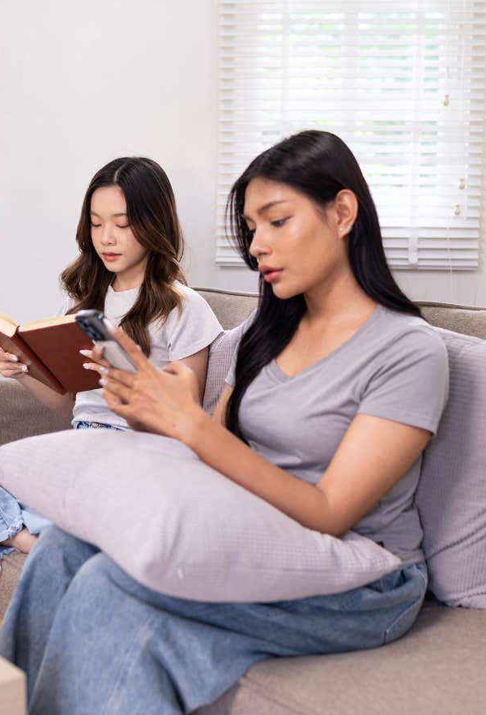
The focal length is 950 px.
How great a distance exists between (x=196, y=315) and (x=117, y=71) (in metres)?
1.17

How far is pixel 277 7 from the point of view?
281 cm

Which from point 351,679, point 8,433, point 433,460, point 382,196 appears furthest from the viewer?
point 382,196

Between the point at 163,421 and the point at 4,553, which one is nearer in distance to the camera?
the point at 163,421

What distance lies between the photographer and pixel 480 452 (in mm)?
1539

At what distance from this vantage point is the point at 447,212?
284cm

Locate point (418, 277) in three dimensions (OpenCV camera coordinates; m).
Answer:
(0.53, -0.24, 2.88)

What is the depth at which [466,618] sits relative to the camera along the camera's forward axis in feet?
4.89

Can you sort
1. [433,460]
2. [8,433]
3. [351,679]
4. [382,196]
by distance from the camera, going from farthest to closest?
1. [382,196]
2. [8,433]
3. [433,460]
4. [351,679]

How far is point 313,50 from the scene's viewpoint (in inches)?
111

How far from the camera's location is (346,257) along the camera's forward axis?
152 centimetres

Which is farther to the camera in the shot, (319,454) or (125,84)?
(125,84)

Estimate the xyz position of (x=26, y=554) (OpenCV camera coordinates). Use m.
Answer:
(-0.39, 0.36, 1.73)

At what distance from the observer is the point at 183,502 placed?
118 centimetres

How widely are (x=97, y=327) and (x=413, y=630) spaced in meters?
0.65

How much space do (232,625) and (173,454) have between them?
244 millimetres

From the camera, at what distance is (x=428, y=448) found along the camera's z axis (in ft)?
5.16

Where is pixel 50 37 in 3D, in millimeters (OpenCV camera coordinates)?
(-589, -980, 2881)

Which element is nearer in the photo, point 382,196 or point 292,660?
point 292,660

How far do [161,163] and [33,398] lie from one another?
90 centimetres

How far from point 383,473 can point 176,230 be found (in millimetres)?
964

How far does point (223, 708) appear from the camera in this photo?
49.9 inches

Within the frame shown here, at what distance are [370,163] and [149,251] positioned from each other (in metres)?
1.04
